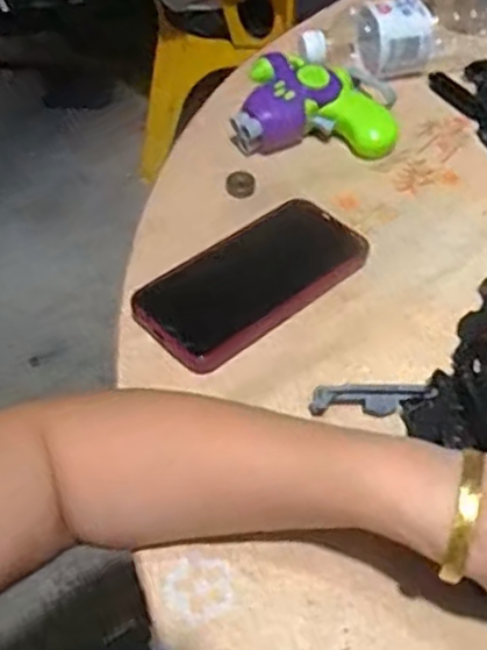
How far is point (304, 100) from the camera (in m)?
0.594
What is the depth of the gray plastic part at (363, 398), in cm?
44.5
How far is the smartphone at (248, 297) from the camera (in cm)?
50.6
